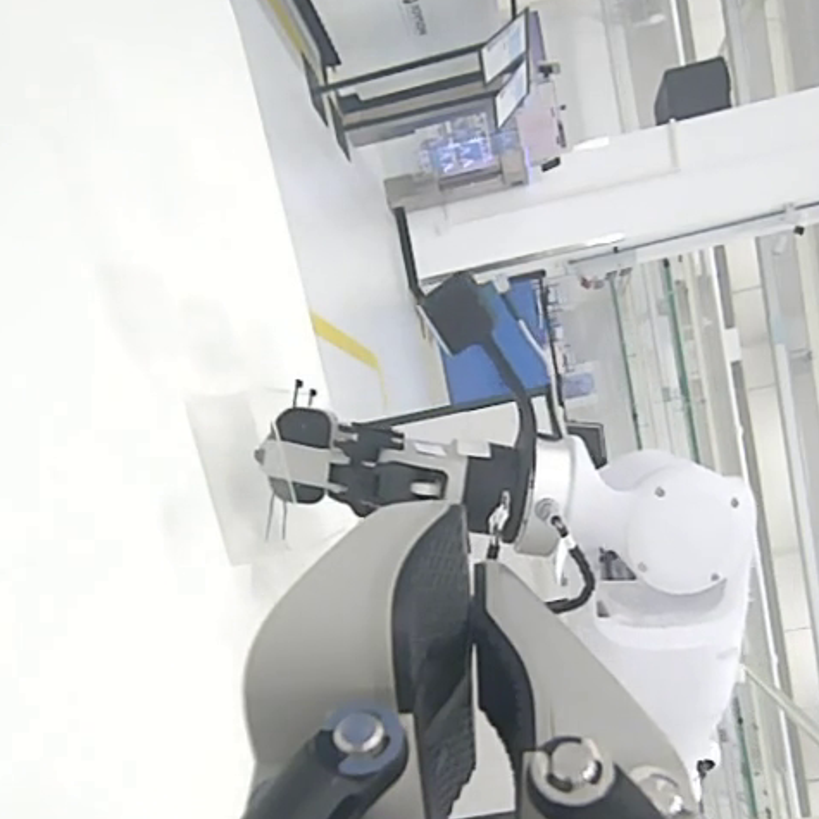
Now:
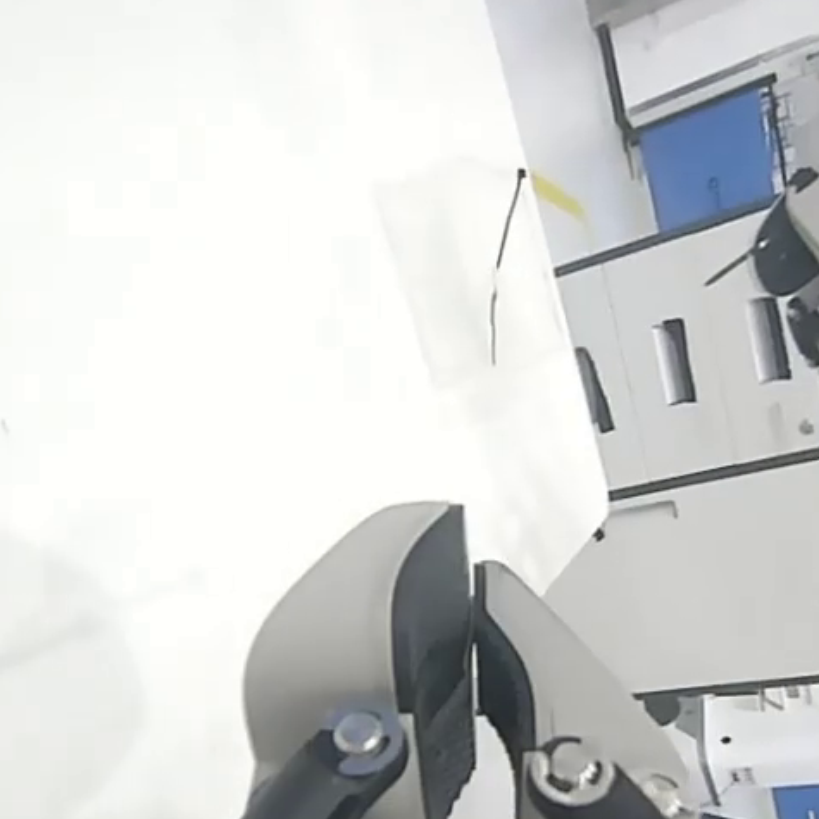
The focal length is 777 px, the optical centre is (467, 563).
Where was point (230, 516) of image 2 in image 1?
[55, 686]
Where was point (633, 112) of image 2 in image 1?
[425, 282]
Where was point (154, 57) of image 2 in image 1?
[21, 325]
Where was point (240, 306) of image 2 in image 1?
[74, 511]
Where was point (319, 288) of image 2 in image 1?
[139, 489]
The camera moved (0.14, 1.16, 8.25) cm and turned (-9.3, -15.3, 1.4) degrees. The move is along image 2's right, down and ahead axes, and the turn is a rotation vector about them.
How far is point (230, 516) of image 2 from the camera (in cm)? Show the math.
Same point in image 1: (55, 686)
Lens distortion: small
Corrected for the turn = (55, 686) rotated by (9.3, 15.3, -1.4) degrees = (298, 559)
Disparity in x = 298 − 230 = 68 px
Pixels from centre = 298 − 467 = -169 px
Depth = (focal length × move right − pixels from centre × move ahead) ÷ disparity = (777 × 0.14 − (-169) × 8.25) ÷ 68 = (108.78 − (-1394.25)) ÷ 68 = 1503.03 ÷ 68 = 22.1 cm
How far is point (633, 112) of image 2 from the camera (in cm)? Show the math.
Same point in image 1: (425, 282)
Lens distortion: small
Corrected for the turn = (425, 282) rotated by (9.3, 15.3, -1.4) degrees = (631, 119)
Disparity in y = 119 − 112 = 7 px, too small to triangulate
Estimated depth ≈ 405.0 cm
